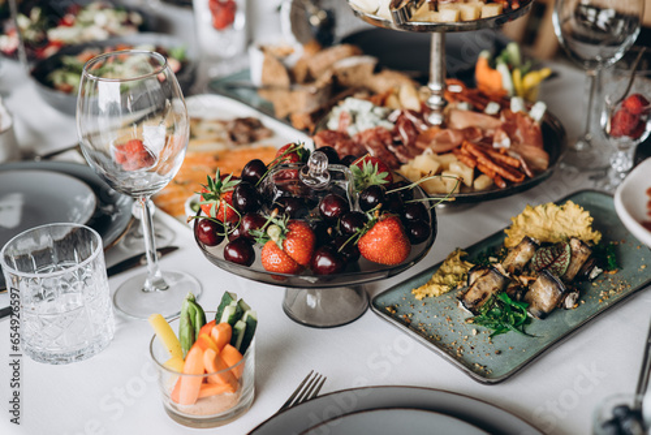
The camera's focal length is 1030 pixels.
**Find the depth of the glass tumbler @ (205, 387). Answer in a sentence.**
The distance from the camera to the glass tumbler @ (205, 387) is 78.7cm.

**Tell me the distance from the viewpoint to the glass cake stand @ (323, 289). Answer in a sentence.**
Relative to the camera, the glass cake stand @ (323, 289) sits at a depth of 91.5cm.

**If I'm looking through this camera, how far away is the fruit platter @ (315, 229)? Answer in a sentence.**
The fruit platter @ (315, 229) appears at a camera distance of 85.1cm.

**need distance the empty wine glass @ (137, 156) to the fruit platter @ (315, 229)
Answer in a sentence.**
As the crow flies, the empty wine glass @ (137, 156) to the fruit platter @ (315, 229) is 16.4cm.

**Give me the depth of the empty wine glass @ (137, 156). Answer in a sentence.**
Relative to the camera, the empty wine glass @ (137, 156) sits at a depth of 87.3cm.

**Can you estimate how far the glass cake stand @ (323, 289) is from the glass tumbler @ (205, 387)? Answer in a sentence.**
In the real scene, the glass tumbler @ (205, 387) and the glass cake stand @ (323, 289) are separated by 17.0cm, point to point.

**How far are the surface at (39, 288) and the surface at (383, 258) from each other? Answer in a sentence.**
The segment joining the surface at (39, 288) and the surface at (383, 258) has a length of 29.2cm.

